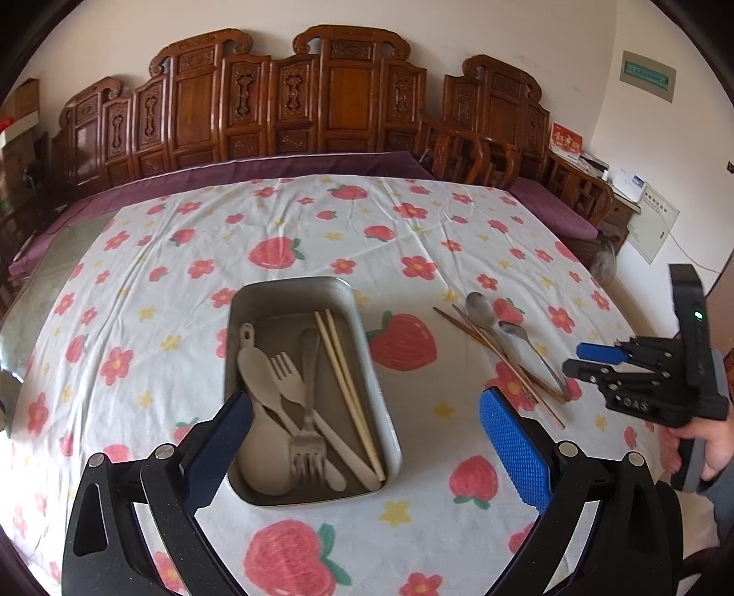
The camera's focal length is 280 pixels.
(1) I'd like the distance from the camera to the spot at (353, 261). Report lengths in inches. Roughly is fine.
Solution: around 16 inches
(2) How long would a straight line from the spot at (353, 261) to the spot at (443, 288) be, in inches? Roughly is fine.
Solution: around 5 inches
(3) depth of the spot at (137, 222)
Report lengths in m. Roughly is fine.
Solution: around 0.44 metres
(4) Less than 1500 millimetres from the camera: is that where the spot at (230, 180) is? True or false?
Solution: true
